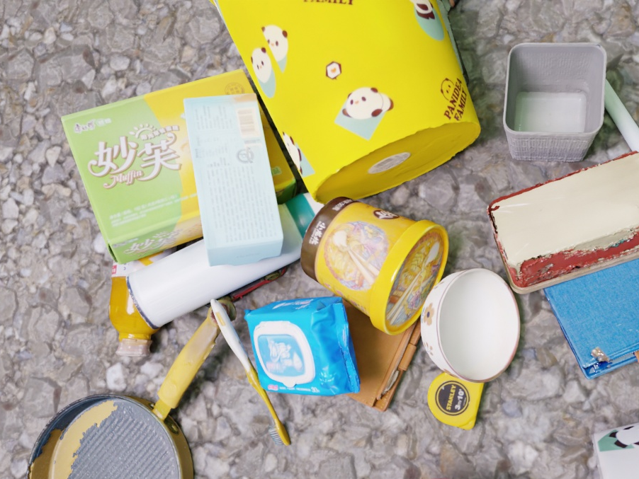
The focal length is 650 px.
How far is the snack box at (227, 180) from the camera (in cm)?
65.9
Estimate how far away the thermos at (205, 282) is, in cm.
70.5
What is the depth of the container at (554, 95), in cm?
65.8
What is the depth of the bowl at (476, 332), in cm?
66.4
